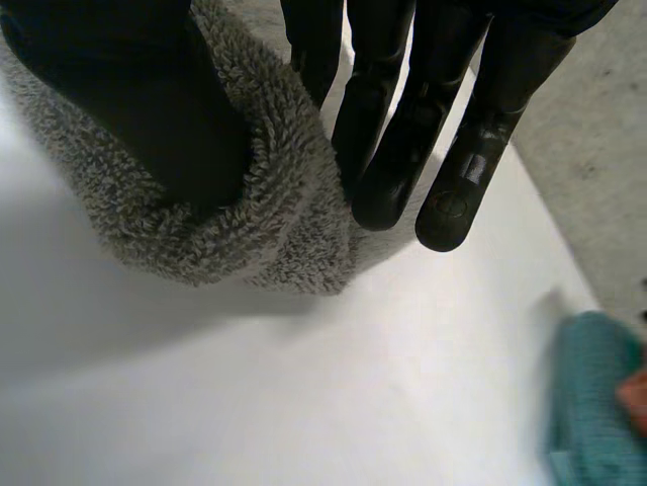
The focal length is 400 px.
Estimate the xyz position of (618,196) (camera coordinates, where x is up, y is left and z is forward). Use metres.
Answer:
(0.062, -0.430, 0.569)

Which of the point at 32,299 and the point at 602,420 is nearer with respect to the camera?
the point at 32,299

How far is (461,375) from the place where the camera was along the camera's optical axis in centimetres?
23.8

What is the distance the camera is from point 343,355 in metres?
0.18

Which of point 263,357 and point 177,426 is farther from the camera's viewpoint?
point 263,357

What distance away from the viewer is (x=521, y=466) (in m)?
0.24

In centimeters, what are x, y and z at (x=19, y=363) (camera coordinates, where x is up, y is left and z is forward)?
(-3.3, 8.0, 10.5)

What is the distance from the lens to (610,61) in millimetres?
557

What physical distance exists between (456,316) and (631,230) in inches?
18.53

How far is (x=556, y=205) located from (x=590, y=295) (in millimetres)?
144

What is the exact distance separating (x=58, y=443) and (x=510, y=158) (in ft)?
2.05

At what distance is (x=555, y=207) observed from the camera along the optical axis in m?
0.62

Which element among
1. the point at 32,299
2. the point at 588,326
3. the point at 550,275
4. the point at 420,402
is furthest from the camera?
the point at 550,275

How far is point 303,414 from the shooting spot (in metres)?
0.15

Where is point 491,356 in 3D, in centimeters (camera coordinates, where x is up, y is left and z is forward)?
(-8.0, -11.8, 27.3)

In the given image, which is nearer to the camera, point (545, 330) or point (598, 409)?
point (598, 409)

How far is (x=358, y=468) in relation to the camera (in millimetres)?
159

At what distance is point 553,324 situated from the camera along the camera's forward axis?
0.39 metres

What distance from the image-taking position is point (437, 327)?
24.0cm

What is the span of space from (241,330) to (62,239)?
0.07 metres

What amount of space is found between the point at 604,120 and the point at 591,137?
2.5 cm

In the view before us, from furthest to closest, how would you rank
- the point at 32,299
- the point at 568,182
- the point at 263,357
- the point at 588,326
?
the point at 568,182 > the point at 588,326 > the point at 263,357 > the point at 32,299
